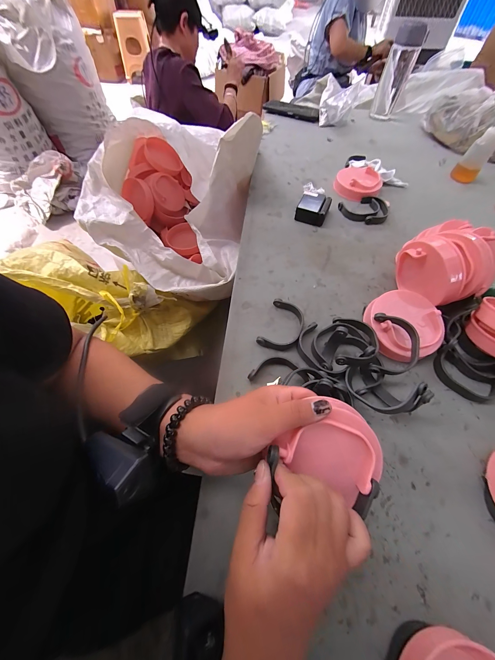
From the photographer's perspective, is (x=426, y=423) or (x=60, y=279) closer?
(x=426, y=423)

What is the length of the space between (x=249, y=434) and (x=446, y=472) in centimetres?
23.4

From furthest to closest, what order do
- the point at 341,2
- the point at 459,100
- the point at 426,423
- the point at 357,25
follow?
the point at 357,25 → the point at 341,2 → the point at 459,100 → the point at 426,423

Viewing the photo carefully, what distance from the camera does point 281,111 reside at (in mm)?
704

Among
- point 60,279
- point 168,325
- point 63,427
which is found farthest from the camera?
point 168,325

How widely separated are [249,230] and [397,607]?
496 millimetres

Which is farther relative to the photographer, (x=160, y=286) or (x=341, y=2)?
(x=341, y=2)

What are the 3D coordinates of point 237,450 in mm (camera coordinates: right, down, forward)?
(-7, 89, 178)

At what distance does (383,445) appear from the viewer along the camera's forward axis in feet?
0.88

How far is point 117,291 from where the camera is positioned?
1.429ft

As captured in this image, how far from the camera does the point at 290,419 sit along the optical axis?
0.589ft

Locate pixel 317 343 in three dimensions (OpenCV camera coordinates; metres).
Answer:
(0.097, 0.019, 0.334)

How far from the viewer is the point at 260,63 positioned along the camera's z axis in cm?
178.7

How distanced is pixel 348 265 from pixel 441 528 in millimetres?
347

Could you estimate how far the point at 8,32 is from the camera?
1418 mm

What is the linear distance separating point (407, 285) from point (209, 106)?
1278 millimetres

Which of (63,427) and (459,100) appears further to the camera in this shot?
(459,100)

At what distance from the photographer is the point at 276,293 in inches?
14.81

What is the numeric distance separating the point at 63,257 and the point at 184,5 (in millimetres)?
1329

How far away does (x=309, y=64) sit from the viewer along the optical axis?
1.46 metres

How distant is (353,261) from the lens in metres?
0.41

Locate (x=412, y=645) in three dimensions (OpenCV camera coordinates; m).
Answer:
(0.121, 0.231, 0.177)

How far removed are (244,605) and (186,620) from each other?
0.211 ft
